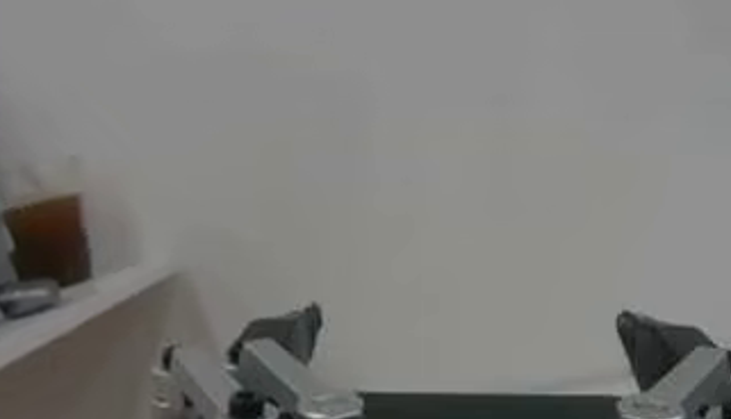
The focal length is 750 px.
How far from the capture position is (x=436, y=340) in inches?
30.32

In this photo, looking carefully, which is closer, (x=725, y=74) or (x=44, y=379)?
(x=725, y=74)

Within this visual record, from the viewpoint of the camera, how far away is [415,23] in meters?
0.706

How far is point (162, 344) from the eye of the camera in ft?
2.727

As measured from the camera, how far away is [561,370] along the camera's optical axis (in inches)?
29.37

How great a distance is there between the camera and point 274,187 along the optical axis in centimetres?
77.0

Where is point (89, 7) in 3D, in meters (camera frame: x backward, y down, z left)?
(-0.766, -0.203, 0.275)

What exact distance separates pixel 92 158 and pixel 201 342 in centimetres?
22.2

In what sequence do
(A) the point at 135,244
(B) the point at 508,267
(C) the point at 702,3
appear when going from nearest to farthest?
(C) the point at 702,3, (B) the point at 508,267, (A) the point at 135,244

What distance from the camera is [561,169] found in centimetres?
70.8

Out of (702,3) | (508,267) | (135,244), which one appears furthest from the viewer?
(135,244)

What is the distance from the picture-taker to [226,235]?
79.1cm

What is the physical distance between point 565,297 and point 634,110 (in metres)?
0.194

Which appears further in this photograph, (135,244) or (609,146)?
(135,244)

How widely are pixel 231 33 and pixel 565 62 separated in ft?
1.078

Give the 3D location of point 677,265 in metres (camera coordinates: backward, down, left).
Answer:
(-0.703, 0.054, -0.302)

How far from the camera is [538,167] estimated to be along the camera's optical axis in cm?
71.2

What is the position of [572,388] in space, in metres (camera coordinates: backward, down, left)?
(-0.721, 0.171, -0.201)

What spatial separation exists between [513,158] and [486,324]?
0.170m

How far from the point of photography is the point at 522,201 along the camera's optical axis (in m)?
0.722

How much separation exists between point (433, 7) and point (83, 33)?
0.357 metres

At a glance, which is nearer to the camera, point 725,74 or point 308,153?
point 725,74

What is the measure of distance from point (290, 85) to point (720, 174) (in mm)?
424
